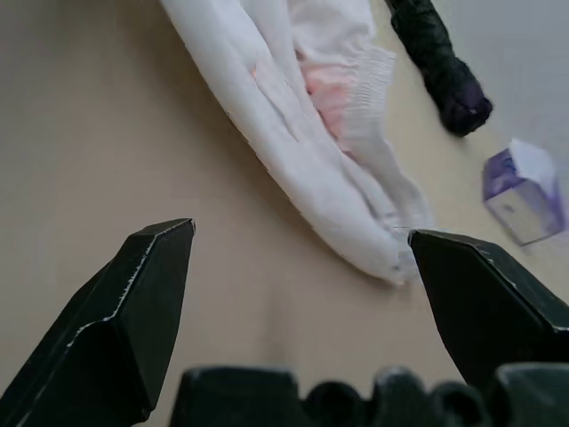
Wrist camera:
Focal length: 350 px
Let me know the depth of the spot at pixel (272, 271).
7.4 in
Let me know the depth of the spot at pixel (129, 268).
2.6 in
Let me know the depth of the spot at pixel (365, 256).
9.1 in
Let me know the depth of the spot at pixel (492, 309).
2.6 in
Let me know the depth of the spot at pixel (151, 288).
2.6 in
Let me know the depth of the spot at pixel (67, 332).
2.1 in
